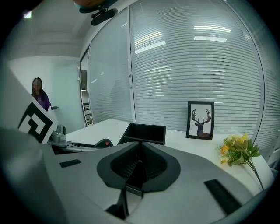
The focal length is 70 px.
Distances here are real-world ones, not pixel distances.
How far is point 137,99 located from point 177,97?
31.0 cm

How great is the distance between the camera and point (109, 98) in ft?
2.420

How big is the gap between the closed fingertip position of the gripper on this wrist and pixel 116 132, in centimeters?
40.5

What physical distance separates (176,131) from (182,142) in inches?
4.78

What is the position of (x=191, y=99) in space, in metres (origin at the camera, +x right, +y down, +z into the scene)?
(0.310, -0.065, 0.346)

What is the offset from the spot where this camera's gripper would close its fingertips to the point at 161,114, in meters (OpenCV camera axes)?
(0.155, -0.025, 0.361)

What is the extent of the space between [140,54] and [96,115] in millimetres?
1121

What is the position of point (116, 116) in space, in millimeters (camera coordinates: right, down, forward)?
(-279, 74, 735)

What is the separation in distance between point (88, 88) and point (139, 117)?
1.238m

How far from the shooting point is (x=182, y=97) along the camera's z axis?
0.371 m

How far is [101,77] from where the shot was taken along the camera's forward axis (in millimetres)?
746

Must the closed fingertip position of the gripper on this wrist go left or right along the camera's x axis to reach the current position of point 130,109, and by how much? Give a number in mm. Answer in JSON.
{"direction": "left", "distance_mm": 81}

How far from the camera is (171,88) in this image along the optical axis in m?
0.395

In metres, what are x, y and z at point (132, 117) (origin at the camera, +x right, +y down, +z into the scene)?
(-0.072, 0.061, 0.585)

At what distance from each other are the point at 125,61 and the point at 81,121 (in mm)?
2263

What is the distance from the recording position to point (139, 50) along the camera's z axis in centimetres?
42.7

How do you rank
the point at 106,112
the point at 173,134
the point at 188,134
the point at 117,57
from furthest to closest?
the point at 106,112
the point at 117,57
the point at 173,134
the point at 188,134

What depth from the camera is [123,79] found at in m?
0.565

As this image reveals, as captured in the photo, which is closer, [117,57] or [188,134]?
[188,134]

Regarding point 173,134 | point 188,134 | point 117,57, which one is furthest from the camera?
point 117,57

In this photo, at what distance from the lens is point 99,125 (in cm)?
59.6

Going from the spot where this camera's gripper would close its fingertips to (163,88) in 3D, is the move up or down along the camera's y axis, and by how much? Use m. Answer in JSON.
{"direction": "up", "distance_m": 0.198}

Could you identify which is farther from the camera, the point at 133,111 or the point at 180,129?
the point at 133,111

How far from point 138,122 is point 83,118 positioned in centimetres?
219.3

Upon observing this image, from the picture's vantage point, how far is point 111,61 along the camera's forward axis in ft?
1.974

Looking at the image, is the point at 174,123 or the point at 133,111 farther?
the point at 133,111

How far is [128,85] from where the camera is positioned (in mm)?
549
